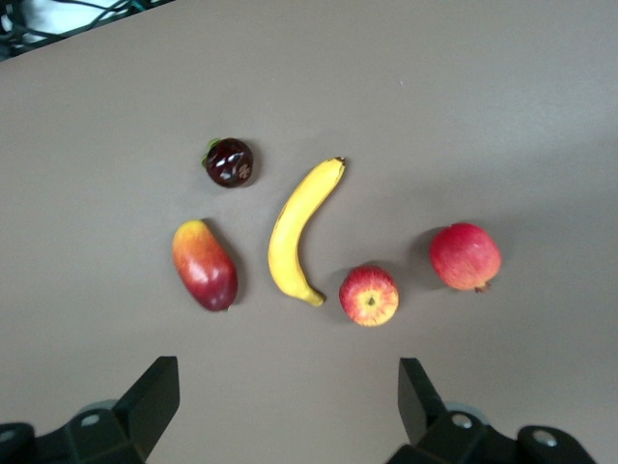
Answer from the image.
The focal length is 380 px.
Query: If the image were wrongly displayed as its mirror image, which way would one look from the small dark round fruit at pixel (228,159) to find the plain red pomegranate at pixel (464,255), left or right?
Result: left
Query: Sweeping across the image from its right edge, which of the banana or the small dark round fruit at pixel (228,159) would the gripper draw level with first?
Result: the banana
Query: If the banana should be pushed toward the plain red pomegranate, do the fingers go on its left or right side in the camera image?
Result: left
